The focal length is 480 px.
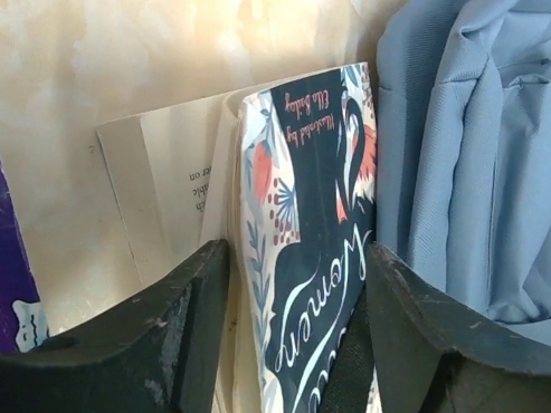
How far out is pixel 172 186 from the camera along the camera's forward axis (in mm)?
147

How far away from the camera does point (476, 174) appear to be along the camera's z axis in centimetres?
22.9

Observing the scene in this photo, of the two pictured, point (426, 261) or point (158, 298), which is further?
point (426, 261)

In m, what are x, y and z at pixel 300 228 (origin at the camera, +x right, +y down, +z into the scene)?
(0.009, 0.008, 0.178)

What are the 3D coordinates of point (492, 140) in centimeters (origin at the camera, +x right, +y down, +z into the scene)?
(10.3, -3.2, 22.4)

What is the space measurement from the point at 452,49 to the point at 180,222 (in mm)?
143

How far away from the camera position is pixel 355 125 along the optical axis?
0.695 feet

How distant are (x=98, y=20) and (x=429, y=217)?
15.6 centimetres

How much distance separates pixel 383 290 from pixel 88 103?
10.5cm

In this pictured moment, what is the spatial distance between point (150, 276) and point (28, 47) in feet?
0.25

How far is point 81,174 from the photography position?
0.15 m

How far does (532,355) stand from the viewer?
0.210 ft

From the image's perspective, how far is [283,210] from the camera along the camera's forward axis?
0.548 feet

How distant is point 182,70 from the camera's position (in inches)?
6.85

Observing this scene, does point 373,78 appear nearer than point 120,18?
No

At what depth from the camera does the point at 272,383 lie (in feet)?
0.54

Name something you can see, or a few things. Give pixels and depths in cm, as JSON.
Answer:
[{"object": "floral Women book", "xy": [309, 182], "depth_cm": 18.3}, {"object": "student bag", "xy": [482, 151], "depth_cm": 22.5}]
